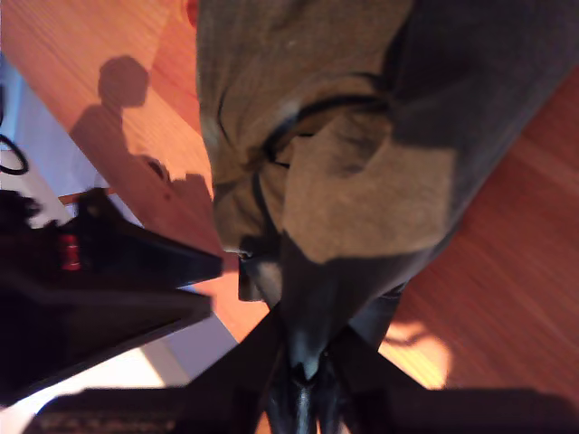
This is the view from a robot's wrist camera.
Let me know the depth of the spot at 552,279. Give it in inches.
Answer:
5.9
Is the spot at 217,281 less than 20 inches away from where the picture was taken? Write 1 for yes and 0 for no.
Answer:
1
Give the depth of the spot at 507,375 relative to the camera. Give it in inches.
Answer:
6.4
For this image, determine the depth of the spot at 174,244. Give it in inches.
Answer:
8.4
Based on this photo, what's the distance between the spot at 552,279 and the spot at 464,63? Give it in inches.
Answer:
3.3
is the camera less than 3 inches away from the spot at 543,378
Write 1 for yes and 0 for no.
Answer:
0
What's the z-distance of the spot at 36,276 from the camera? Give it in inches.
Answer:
6.0
